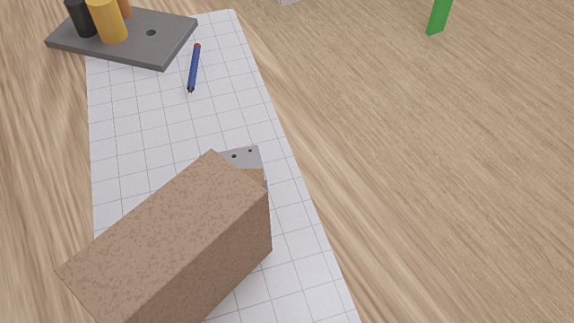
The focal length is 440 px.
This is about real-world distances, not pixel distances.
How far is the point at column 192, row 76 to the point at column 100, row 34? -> 16.5 centimetres
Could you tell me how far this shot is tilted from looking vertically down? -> 37 deg
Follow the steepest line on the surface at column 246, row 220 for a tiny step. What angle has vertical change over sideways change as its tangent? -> 90 deg
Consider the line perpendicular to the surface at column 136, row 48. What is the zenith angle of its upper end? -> 0 deg
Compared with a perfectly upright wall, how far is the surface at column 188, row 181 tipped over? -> 90 deg
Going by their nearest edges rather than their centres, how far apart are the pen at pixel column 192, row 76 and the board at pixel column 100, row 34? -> 2.0 centimetres
